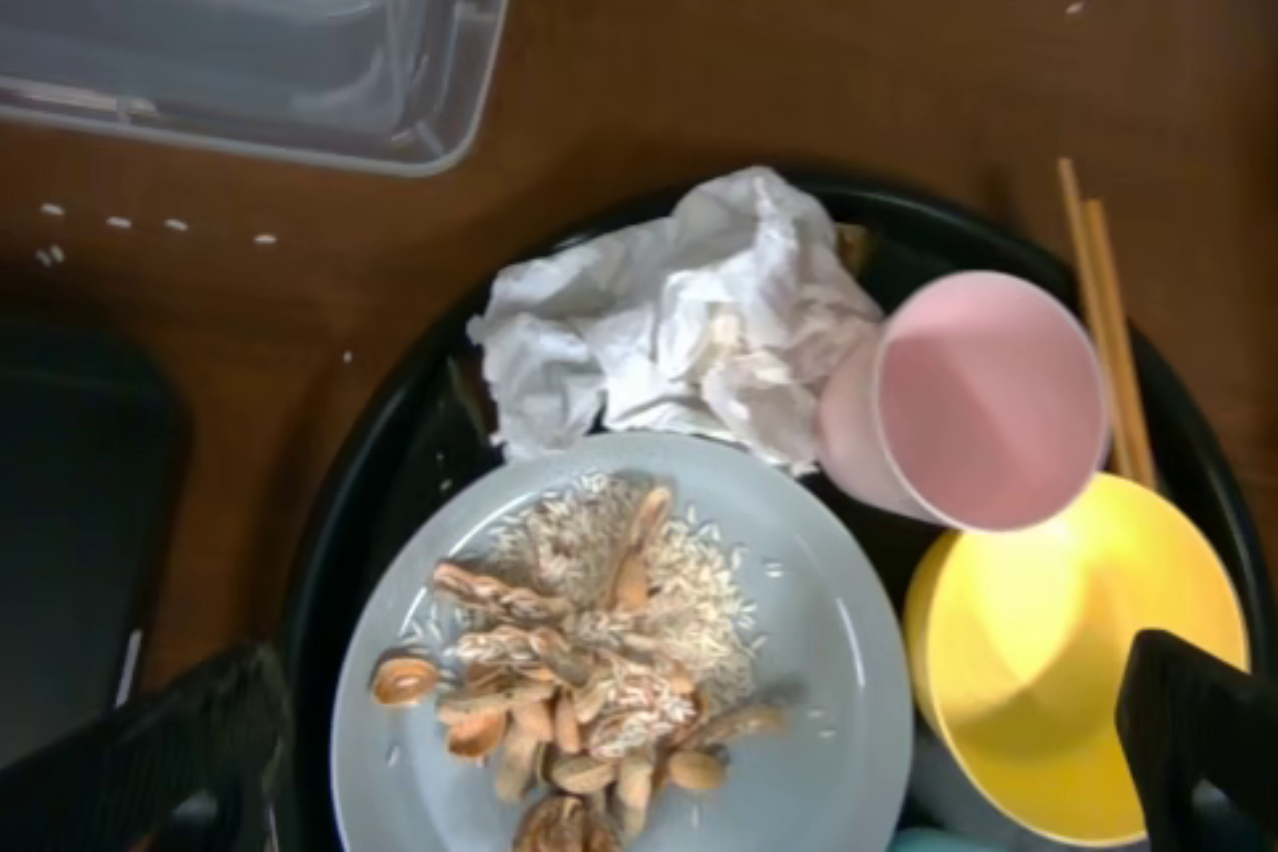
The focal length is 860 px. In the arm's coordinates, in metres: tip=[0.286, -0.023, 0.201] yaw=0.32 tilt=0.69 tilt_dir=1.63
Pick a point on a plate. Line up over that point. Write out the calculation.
Plate: at (810, 795)
Where the gripper would land: (579, 600)
Offset right in the image ≈ 0.083 m
Offset up in the image ≈ -0.067 m
Image right, in the arm's axes = (cos(yaw), sin(yaw)) = (cos(0.32), sin(0.32)) = (0.949, 0.315)
Image up, in the arm's axes = (-sin(yaw), cos(yaw)) = (-0.315, 0.949)
Move = offset right * image right + offset up * image up = 0.083 * (0.949, 0.315) + (-0.067) * (-0.315, 0.949) = (0.100, -0.037) m
Goal = tip + move = (0.286, -0.023) + (0.100, -0.037) = (0.386, -0.060) m
Distance to move = sqrt(0.100^2 + (-0.037)^2) = 0.107 m
Lined up before moving (within 0.02 m)? 0.107 >= 0.02, so no
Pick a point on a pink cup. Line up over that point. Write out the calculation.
Pink cup: at (964, 400)
Where the gripper would land: (579, 600)
Offset right in the image ≈ 0.134 m
Offset up in the image ≈ 0.070 m
Image right, in the arm's axes = (cos(yaw), sin(yaw)) = (cos(0.32), sin(0.32)) = (0.949, 0.315)
Image up, in the arm's axes = (-sin(yaw), cos(yaw)) = (-0.315, 0.949)
Move = offset right * image right + offset up * image up = 0.134 * (0.949, 0.315) + 0.070 * (-0.315, 0.949) = (0.105, 0.109) m
Goal = tip + move = (0.286, -0.023) + (0.105, 0.109) = (0.391, 0.086) m
Distance to move = sqrt(0.105^2 + 0.109^2) = 0.151 m
Lined up before moving (within 0.02 m)? 0.151 >= 0.02, so no
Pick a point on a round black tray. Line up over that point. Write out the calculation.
Round black tray: at (419, 451)
Where the gripper would land: (579, 600)
Offset right in the image ≈ -0.056 m
Offset up in the image ≈ 0.048 m
Image right, in the arm's axes = (cos(yaw), sin(yaw)) = (cos(0.32), sin(0.32)) = (0.949, 0.315)
Image up, in the arm's axes = (-sin(yaw), cos(yaw)) = (-0.315, 0.949)
Move = offset right * image right + offset up * image up = -0.056 * (0.949, 0.315) + 0.048 * (-0.315, 0.949) = (-0.068, 0.028) m
Goal = tip + move = (0.286, -0.023) + (-0.068, 0.028) = (0.218, 0.005) m
Distance to move = sqrt((-0.068)^2 + 0.028^2) = 0.074 m
Lined up before moving (within 0.02 m)? 0.074 >= 0.02, so no
